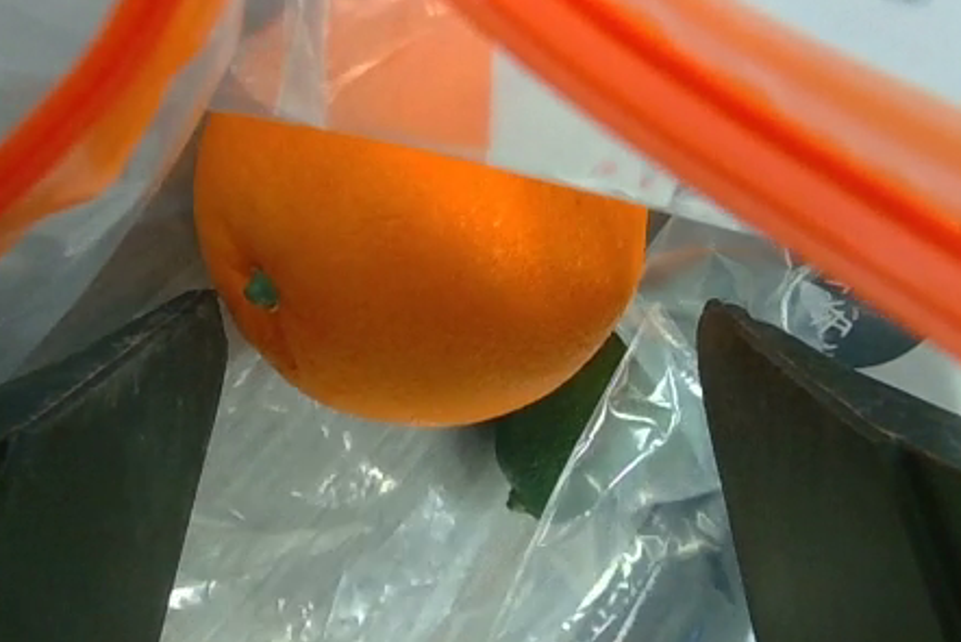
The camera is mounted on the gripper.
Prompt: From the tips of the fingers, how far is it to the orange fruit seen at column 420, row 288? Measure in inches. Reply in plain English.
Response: Straight-line range from the fingertips to the orange fruit seen at column 420, row 288: 0.8 in.

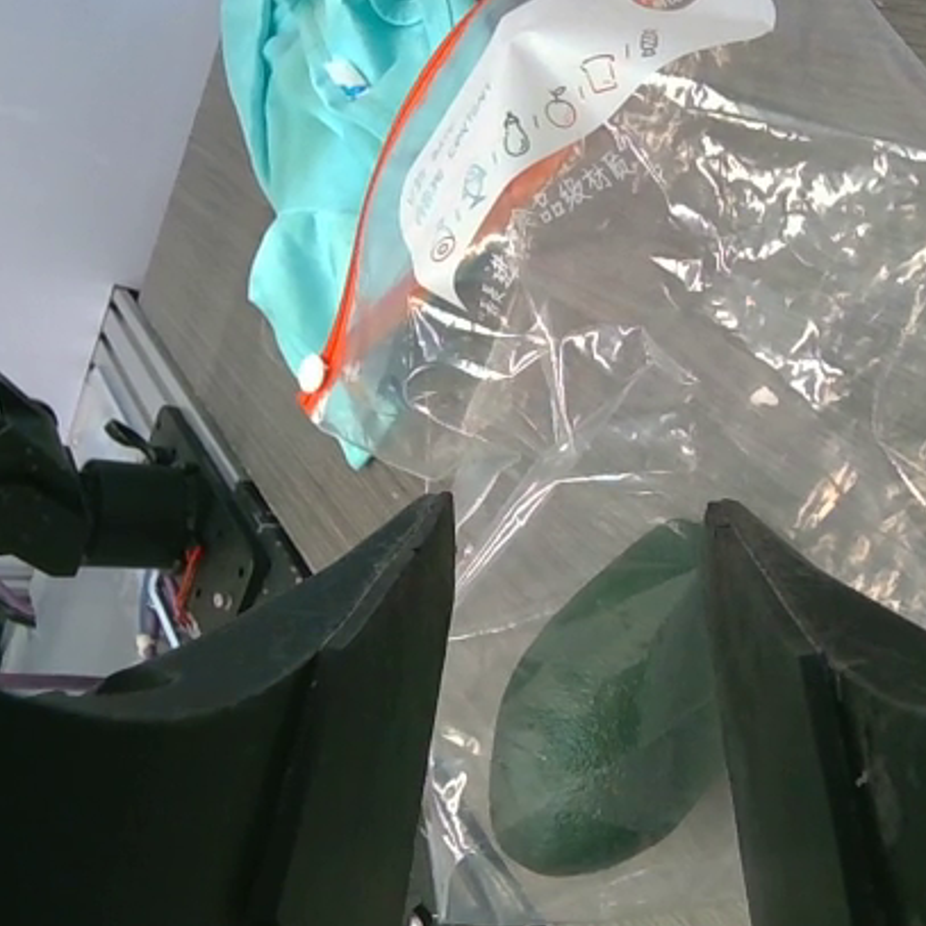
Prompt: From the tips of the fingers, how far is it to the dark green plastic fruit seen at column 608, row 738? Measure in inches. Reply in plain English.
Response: Straight-line range from the fingertips to the dark green plastic fruit seen at column 608, row 738: 3.7 in.

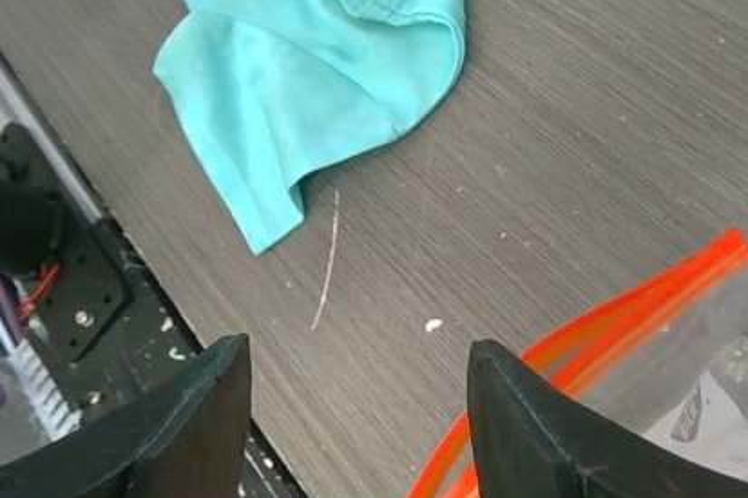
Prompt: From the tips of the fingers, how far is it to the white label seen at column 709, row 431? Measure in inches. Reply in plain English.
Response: Straight-line range from the fingertips to the white label seen at column 709, row 431: 6.1 in.

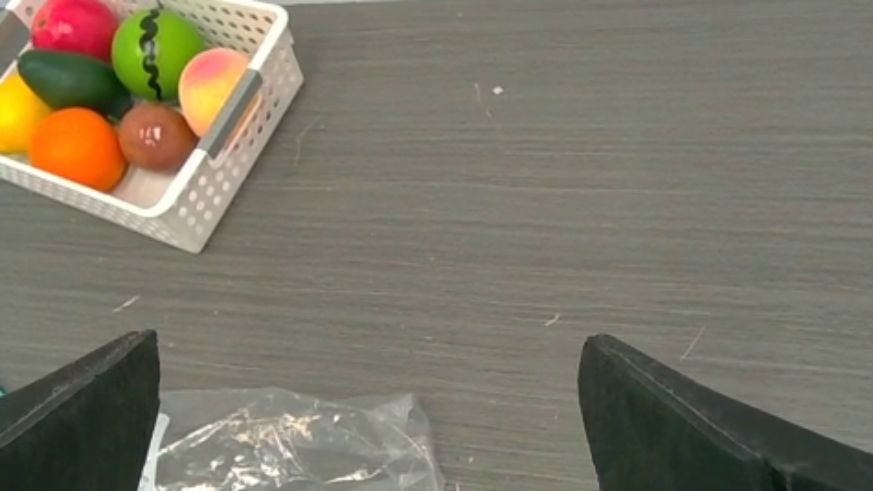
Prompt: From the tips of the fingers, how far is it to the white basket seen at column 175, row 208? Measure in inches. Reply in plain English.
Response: Straight-line range from the fingertips to the white basket seen at column 175, row 208: 16.5 in.

